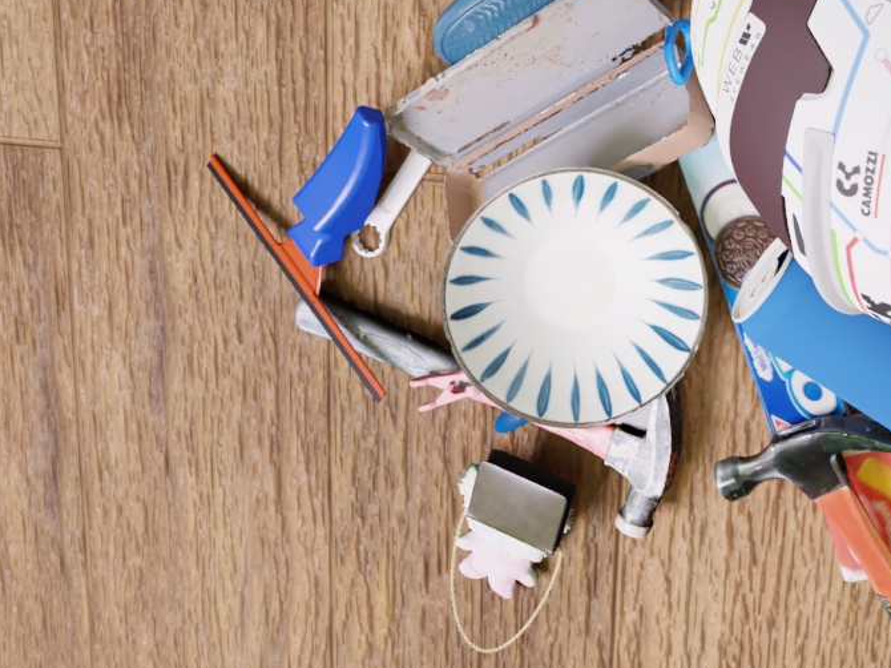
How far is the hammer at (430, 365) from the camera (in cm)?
92.5
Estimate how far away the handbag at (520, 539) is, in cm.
93.2
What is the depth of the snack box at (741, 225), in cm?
84.6
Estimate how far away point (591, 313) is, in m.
0.799
